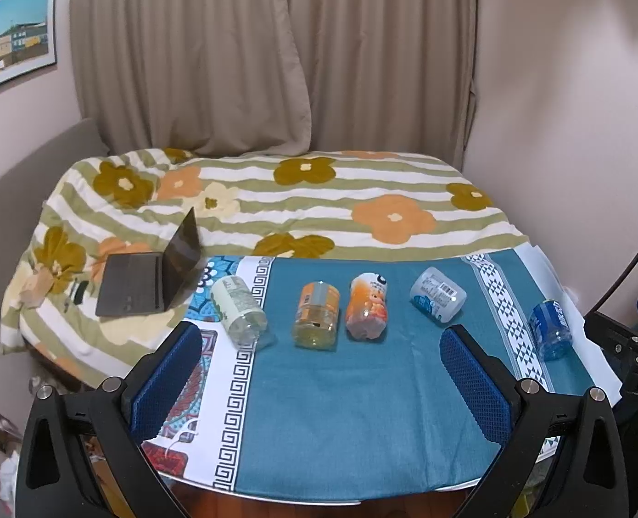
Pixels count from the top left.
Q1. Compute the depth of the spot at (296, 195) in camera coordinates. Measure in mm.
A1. About 1042 millimeters.

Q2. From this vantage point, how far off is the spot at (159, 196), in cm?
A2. About 109.4 centimeters.

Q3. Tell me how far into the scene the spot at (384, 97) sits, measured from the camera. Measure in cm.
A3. About 130.0 centimeters.

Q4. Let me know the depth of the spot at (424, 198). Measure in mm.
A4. About 1033 millimeters.

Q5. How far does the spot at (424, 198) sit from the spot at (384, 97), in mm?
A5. About 683 millimeters.

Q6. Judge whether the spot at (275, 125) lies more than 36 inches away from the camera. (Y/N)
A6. Y.

